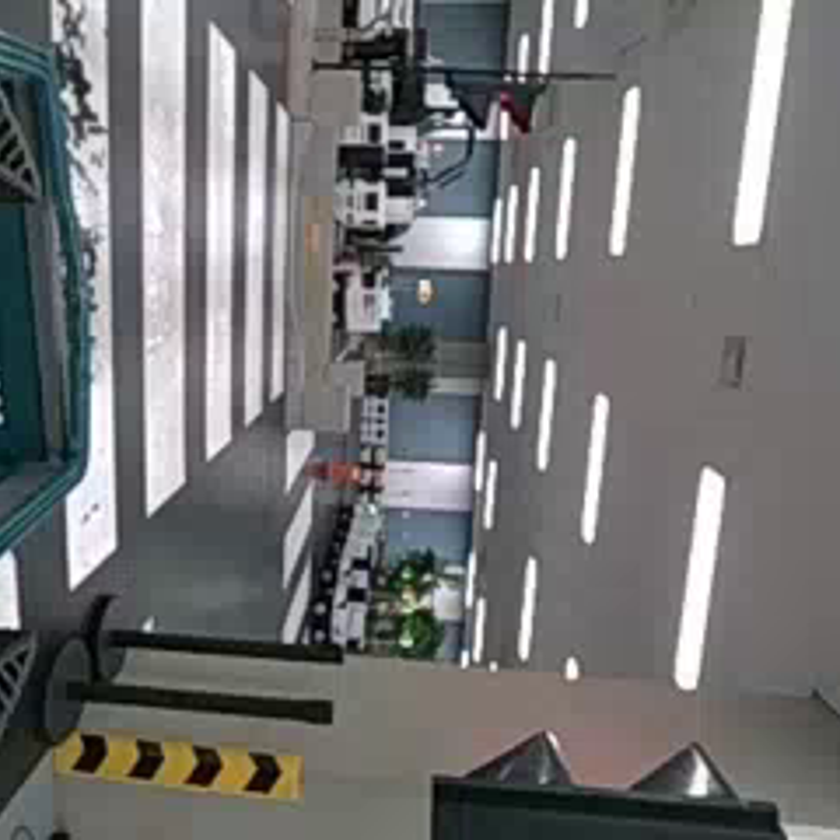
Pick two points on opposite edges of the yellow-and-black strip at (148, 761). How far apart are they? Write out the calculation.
Real size ≈ 78.0 cm
Opposite edges: (58, 752), (298, 778)
Apparent size = √((298 − 58)² + (778 − 752)²) = 241 px
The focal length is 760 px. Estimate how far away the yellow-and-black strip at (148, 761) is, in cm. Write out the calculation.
Distance = focal length × real size / apparent size = 760 × 78.0 / 241 = 246.0 cm
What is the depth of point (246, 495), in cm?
522.5
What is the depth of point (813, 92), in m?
3.172
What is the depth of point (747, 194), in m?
3.685
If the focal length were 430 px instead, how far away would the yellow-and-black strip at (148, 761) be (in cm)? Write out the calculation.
Distance = focal length × real size / apparent size = 430 × 78.0 / 241 = 139.2 cm
